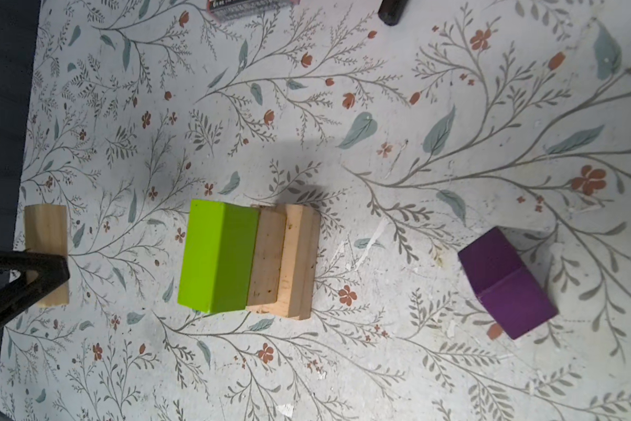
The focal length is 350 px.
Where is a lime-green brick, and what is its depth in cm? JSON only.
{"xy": [221, 232], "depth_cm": 20.0}
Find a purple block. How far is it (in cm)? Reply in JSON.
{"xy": [515, 302], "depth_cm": 19.1}
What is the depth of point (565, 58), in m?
0.203
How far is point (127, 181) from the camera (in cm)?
39.2
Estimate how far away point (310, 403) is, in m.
0.268
